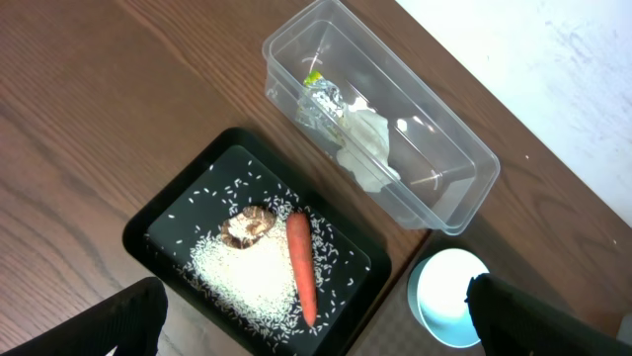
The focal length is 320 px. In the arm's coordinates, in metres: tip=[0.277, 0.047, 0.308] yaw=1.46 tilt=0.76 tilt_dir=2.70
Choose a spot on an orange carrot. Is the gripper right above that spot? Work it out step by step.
Orange carrot: at (299, 236)
Going straight down, the gripper lands at: (238, 267)
Offset right in the picture ≈ 0.067 m
Offset up in the picture ≈ 0.037 m
Picture right, in the arm's axes = (cos(yaw), sin(yaw)) = (cos(1.46), sin(1.46)) = (0.111, 0.994)
Picture up, in the arm's axes = (-sin(yaw), cos(yaw)) = (-0.994, 0.111)
Move = offset right × picture right + offset up × picture up = 0.067 × (0.111, 0.994) + 0.037 × (-0.994, 0.111) = (-0.029, 0.071) m
Goal = tip + move = (0.277, 0.047) + (-0.029, 0.071) = (0.248, 0.118) m
Distance to move = √((-0.029)² + 0.071²) = 0.077 m
Lined up (within 0.02 m)? 0.077 ≥ 0.02, so no
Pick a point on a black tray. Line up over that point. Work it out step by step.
Black tray: at (238, 154)
Going straight down, the gripper lands at: (238, 267)
Offset right in the picture ≈ -0.011 m
Offset up in the picture ≈ 0.141 m
Picture right, in the arm's axes = (cos(yaw), sin(yaw)) = (cos(1.46), sin(1.46)) = (0.111, 0.994)
Picture up, in the arm's axes = (-sin(yaw), cos(yaw)) = (-0.994, 0.111)
Move = offset right × picture right + offset up × picture up = -0.011 × (0.111, 0.994) + 0.141 × (-0.994, 0.111) = (-0.141, 0.005) m
Goal = tip + move = (0.277, 0.047) + (-0.141, 0.005) = (0.136, 0.052) m
Distance to move = √((-0.141)² + 0.005²) = 0.141 m
Lined up before the move (within 0.02 m)? 0.141 ≥ 0.02, so no
